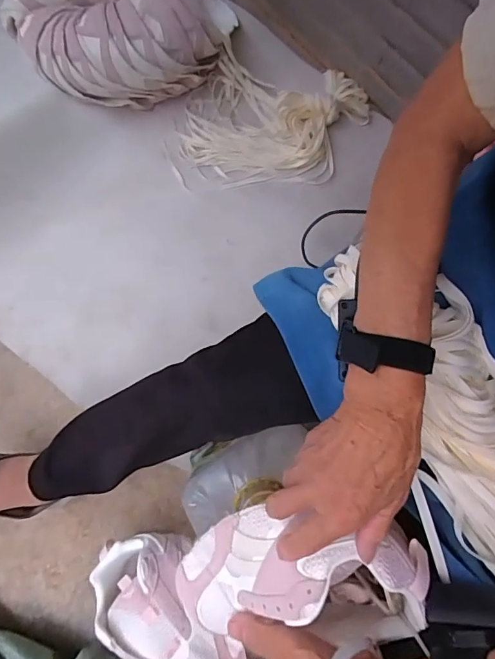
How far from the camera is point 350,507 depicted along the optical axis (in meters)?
0.313

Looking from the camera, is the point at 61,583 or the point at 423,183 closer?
the point at 423,183

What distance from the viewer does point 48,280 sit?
2.498ft

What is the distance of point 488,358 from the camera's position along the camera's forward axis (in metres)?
0.383

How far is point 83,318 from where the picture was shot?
75.3cm

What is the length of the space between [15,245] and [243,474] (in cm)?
57.5

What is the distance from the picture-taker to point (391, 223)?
303mm

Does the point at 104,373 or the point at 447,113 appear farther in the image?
the point at 104,373

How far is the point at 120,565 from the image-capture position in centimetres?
63.6

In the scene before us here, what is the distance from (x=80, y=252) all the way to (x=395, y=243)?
24.54 inches

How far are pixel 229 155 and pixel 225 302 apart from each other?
0.276 metres

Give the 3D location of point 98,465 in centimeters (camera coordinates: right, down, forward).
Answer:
(-18.6, 16.3, 57.6)

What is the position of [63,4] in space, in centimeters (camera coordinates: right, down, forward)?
(-32.7, -58.1, 71.6)

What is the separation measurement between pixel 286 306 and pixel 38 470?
425 millimetres

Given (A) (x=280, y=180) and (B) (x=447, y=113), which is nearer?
(B) (x=447, y=113)

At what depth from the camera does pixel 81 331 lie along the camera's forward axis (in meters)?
0.747

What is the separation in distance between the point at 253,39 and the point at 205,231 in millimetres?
428

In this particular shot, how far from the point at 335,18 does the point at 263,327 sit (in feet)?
2.006

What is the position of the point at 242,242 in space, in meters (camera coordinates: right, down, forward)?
(-0.008, -0.168, 0.791)

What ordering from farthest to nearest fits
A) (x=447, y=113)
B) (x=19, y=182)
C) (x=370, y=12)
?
(x=19, y=182)
(x=370, y=12)
(x=447, y=113)

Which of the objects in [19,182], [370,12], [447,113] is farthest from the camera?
[19,182]

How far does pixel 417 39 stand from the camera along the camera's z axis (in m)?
0.653

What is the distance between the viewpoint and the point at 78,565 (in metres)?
0.725
